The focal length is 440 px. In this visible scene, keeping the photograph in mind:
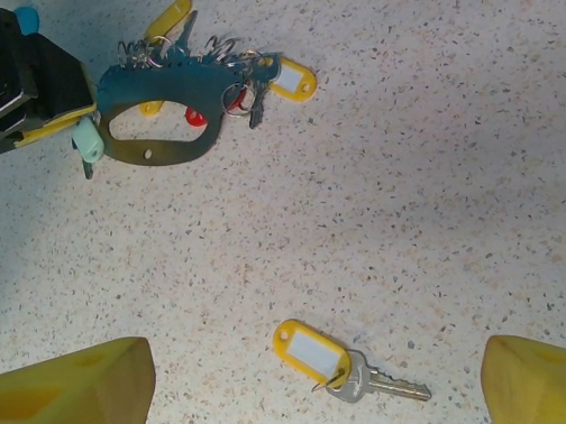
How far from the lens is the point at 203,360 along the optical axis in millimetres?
273

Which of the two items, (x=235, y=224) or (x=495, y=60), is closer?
(x=495, y=60)

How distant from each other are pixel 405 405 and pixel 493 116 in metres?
0.155

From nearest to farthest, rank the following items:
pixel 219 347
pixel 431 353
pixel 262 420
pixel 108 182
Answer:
1. pixel 431 353
2. pixel 262 420
3. pixel 219 347
4. pixel 108 182

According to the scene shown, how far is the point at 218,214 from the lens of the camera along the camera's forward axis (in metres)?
0.292

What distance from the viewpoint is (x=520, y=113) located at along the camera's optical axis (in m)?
0.218

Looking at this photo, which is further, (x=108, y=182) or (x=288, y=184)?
(x=108, y=182)

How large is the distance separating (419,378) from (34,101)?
26.7 cm

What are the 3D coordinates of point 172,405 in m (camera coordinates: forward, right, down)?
(0.276, -0.067, 0.118)

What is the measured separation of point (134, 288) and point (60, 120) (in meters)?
0.124

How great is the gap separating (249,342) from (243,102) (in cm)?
15.8

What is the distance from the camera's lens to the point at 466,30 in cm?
24.0

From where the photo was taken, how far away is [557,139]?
0.679ft

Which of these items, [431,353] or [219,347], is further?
[219,347]

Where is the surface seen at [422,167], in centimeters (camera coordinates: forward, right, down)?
(23.6, 7.7, -2.4)

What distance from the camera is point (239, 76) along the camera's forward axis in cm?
30.4

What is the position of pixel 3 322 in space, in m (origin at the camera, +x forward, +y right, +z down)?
(0.367, -0.223, 0.088)

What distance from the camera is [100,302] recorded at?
12.73 inches

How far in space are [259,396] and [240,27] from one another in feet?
0.820

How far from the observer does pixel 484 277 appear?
0.210 m

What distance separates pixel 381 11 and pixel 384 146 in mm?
91

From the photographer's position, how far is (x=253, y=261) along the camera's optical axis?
272mm

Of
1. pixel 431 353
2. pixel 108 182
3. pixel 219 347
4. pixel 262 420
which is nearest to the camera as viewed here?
pixel 431 353
